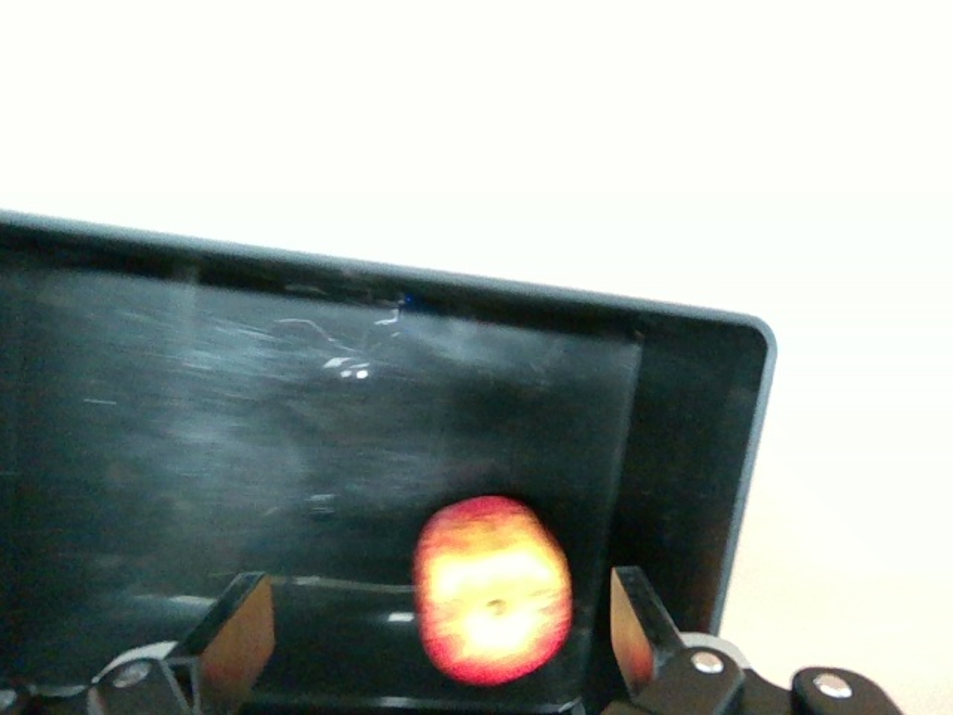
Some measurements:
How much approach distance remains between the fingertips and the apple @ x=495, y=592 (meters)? About 0.07 m along the axis.
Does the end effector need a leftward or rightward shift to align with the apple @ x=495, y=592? Confirmed: right.
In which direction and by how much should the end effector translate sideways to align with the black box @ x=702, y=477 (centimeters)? Maybe 10 cm right.
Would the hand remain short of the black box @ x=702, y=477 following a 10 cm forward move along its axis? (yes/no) no
